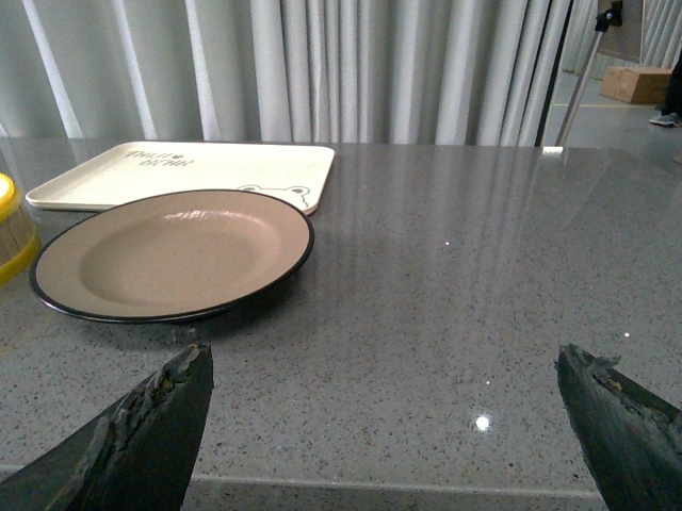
The side offset from the fingertips to the plate @ x=171, y=256 works out to 167mm to the left.
Looking down the gripper's axis, the fingertips are behind the plate @ x=171, y=256 by 266mm.
